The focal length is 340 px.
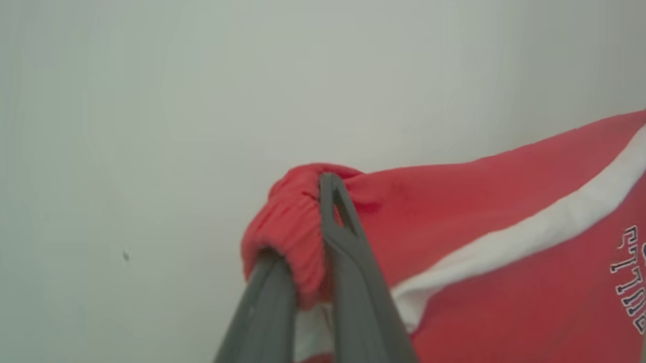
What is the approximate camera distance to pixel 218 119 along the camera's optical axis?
27.9 centimetres

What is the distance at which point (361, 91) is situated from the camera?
0.354 m

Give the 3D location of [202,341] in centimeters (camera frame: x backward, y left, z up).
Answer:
(-31.8, 11.7, -15.6)

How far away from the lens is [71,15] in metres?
0.210

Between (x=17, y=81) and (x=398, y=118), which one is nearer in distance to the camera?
(x=17, y=81)

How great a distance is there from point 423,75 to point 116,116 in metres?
0.351

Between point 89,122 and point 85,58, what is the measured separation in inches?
1.76

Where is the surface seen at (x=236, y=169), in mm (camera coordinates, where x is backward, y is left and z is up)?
(-298, 77, 11)

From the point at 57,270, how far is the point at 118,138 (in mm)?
110

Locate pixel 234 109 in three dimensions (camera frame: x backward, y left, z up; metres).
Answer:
(-0.284, 0.076, 0.062)

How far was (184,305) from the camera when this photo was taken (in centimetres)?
30.0

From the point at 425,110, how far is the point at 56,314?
42.8 centimetres

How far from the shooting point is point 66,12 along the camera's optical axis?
20.8 cm

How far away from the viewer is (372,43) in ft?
1.181

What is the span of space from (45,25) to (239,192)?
0.185 meters

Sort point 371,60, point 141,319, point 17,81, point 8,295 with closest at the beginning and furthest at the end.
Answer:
point 17,81 < point 8,295 < point 141,319 < point 371,60

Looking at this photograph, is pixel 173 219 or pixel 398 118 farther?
pixel 398 118

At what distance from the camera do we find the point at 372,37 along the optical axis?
360 mm

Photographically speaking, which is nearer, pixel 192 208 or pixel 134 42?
pixel 134 42

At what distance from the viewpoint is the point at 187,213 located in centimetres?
28.2

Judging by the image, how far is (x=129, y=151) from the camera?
248 millimetres

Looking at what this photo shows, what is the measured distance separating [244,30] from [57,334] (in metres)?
0.287

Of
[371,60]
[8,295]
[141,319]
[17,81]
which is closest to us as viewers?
[17,81]
